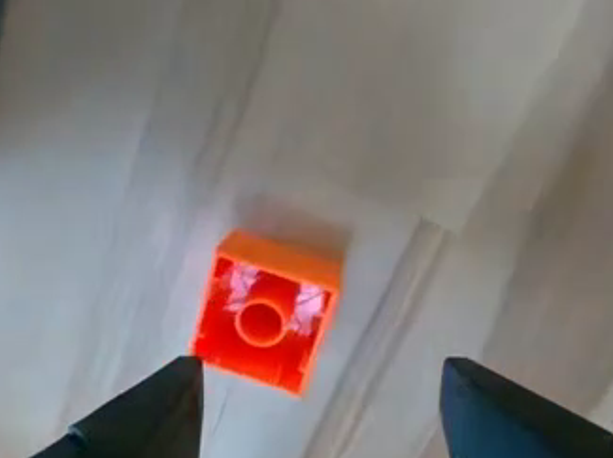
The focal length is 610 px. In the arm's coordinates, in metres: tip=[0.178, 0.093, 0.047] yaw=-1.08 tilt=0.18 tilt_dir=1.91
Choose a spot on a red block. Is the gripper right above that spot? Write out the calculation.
Red block: at (266, 315)
Spot straight below the gripper: (353, 280)
Error right in the picture ≈ -0.021 m
Error up in the picture ≈ -0.005 m
Picture right, in the arm's axes = (cos(yaw), sin(yaw)) = (cos(-1.08), sin(-1.08)) = (0.471, -0.882)
Picture up, in the arm's axes = (-sin(yaw), cos(yaw)) = (0.882, 0.471)
Move = error right × picture right + error up × picture up = -0.021 × (0.471, -0.882) + (-0.005) × (0.882, 0.471) = (-0.014, 0.016) m
Target = tip + move = (0.178, 0.093) + (-0.014, 0.016) = (0.164, 0.109) m
Distance to move = √((-0.014)² + 0.016²) = 0.021 m
Lined up (within 0.02 m)? 0.021 ≥ 0.02, so no
